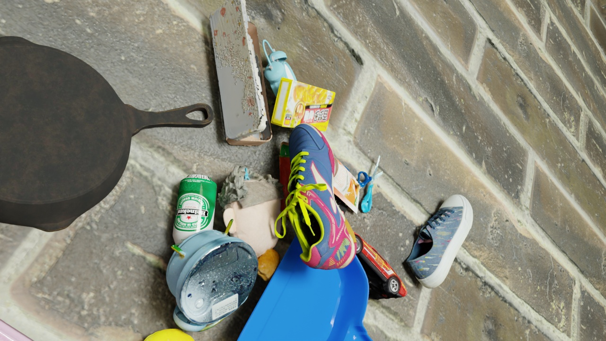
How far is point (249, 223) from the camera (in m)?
0.62
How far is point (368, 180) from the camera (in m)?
0.84
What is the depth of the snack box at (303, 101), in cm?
74.6
